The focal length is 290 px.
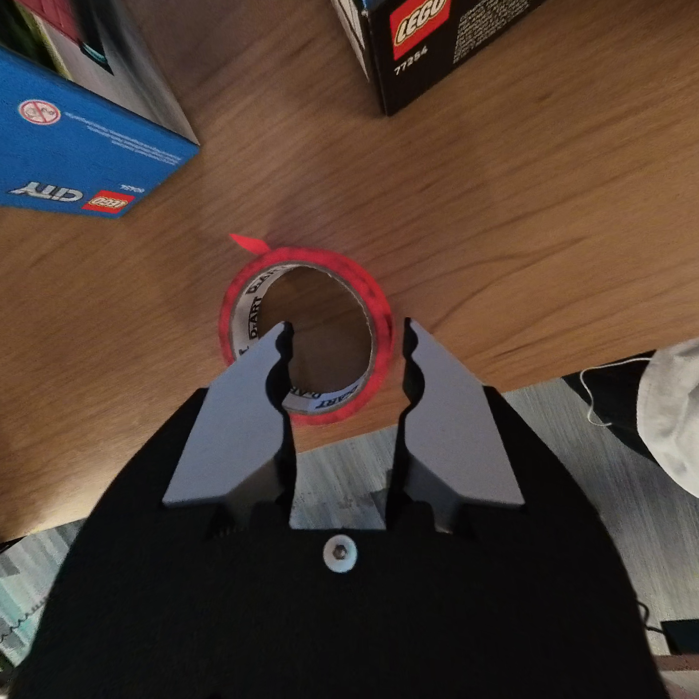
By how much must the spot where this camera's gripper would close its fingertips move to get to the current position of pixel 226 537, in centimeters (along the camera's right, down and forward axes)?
(-2.1, 4.8, -10.0)

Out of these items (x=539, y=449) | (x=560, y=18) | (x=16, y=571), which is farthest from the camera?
(x=16, y=571)

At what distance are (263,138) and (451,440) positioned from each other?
0.556 ft

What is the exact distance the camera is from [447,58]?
116mm

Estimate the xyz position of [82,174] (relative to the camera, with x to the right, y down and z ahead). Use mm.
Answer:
(-125, -82, 137)

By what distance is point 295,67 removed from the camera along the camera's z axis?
0.141 meters

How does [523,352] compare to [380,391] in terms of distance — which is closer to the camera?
[523,352]

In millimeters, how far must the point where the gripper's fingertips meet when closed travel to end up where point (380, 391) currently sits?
50

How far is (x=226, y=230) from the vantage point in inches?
6.71

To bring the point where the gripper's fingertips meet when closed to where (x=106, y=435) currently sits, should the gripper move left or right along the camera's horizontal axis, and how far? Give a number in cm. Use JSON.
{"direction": "left", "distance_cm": 19.7}

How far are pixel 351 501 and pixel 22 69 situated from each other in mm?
1864

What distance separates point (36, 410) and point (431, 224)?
1.127 feet

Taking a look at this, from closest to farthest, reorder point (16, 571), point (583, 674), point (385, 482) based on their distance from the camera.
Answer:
point (583, 674)
point (385, 482)
point (16, 571)

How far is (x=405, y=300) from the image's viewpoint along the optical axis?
15.9 centimetres

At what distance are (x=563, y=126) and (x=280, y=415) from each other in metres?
0.163

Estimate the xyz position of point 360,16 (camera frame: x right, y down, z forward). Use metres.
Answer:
(0.003, -0.097, 0.085)

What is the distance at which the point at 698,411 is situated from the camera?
0.337 metres

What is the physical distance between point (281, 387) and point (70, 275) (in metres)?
0.206

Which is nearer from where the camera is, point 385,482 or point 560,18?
point 560,18

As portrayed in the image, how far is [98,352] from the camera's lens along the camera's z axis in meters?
0.217

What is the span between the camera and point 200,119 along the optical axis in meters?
0.157

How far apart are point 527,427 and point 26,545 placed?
13.853ft

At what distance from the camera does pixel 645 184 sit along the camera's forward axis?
124 mm

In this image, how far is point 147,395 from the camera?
21.8 centimetres

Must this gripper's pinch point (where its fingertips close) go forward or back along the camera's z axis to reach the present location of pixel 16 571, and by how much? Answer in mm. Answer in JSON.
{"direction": "forward", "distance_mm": 2625}

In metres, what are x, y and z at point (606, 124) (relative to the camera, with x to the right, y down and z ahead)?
(0.106, -0.093, 0.121)

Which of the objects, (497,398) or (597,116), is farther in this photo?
(597,116)
